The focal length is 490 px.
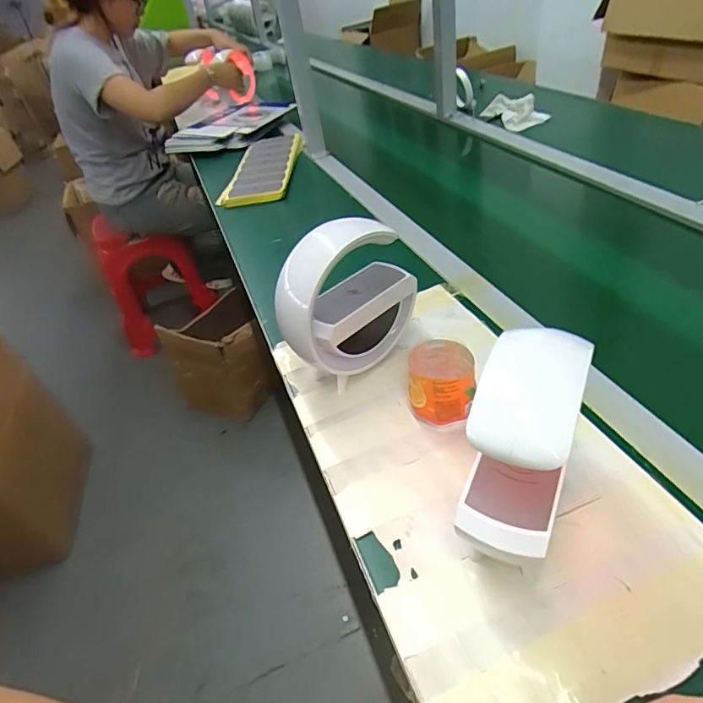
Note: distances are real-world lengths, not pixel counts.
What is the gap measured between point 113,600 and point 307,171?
1.021 meters

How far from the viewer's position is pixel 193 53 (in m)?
1.654

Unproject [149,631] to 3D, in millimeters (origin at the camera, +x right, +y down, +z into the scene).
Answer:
(-428, 595, 1031)

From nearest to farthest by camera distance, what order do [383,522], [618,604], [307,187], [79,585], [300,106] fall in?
[618,604] < [383,522] < [307,187] < [79,585] < [300,106]

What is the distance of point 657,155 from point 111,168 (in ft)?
5.319

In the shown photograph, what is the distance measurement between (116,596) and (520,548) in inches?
43.43

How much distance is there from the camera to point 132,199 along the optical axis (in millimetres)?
1567

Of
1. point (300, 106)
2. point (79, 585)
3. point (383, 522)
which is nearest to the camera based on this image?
point (383, 522)

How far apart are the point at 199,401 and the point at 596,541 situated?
1366mm

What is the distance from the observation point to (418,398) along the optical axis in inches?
17.48

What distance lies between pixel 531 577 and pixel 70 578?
113.6 cm

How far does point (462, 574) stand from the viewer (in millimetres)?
353

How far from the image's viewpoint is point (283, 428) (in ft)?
4.645

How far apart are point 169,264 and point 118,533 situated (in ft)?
3.266

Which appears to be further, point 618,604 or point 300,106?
point 300,106

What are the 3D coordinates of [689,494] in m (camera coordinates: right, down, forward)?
(0.263, 0.111, 0.378)

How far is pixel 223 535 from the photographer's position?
3.923ft

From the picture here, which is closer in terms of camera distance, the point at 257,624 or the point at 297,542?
the point at 257,624

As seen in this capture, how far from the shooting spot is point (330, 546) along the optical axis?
3.778 feet

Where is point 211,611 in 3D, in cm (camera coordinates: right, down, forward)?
(-30.7, 57.1, 106.7)

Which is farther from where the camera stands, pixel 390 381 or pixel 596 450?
pixel 390 381

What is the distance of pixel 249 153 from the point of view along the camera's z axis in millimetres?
1154

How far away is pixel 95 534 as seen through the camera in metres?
1.188
